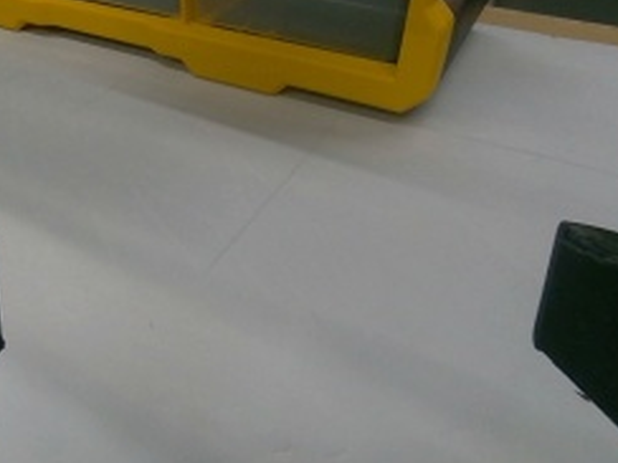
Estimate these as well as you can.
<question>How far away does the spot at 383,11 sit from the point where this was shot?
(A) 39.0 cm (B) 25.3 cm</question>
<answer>B</answer>
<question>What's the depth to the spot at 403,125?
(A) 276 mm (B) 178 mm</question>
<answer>A</answer>
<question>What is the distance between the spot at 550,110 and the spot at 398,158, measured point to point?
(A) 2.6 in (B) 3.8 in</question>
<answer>B</answer>
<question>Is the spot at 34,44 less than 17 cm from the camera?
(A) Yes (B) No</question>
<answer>B</answer>
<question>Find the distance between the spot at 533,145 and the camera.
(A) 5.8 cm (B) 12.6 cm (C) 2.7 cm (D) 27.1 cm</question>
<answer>D</answer>
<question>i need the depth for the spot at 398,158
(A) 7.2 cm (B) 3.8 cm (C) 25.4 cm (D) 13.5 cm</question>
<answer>C</answer>
